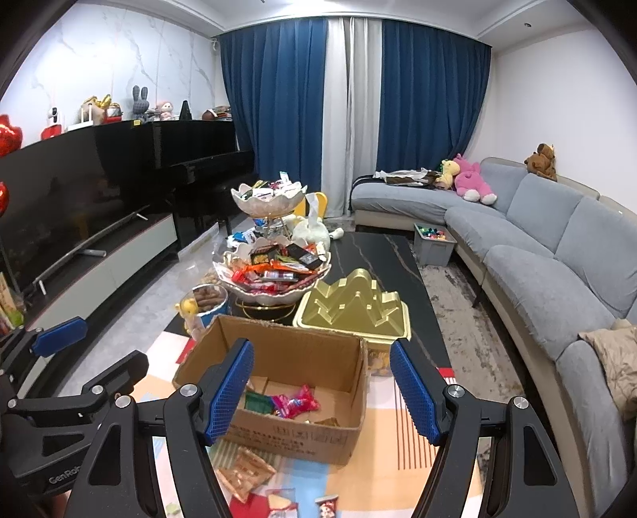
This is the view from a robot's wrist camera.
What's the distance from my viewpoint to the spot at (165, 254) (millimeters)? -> Its depth is about 1478 mm.
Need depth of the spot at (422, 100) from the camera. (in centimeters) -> Roughly 192.2 cm from the viewpoint.
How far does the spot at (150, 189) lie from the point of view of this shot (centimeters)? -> About 145.4 cm.
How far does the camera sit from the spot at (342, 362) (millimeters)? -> Roughly 362 mm from the viewpoint.
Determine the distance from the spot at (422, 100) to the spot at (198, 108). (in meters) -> I get 2.389 m.
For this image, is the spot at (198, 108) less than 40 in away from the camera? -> no
